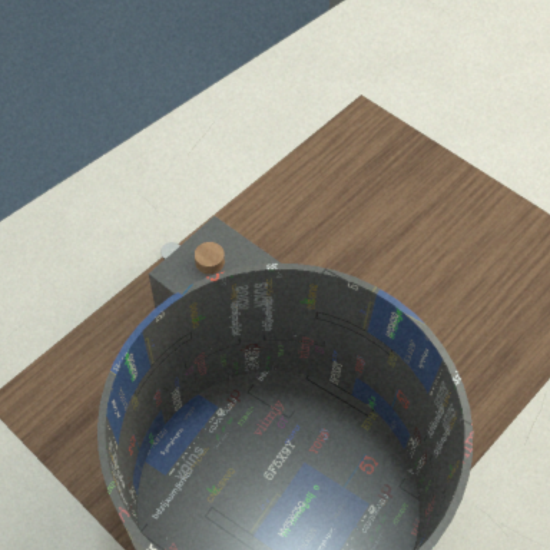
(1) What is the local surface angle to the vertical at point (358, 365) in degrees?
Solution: 0 deg
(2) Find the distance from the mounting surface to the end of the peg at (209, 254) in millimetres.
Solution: 11 mm
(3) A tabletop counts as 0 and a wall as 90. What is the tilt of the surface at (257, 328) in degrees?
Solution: 90 deg
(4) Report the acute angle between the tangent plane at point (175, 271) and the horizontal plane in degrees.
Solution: 0 deg
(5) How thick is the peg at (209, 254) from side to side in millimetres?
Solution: 22 mm
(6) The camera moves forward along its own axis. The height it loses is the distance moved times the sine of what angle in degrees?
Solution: 56 deg
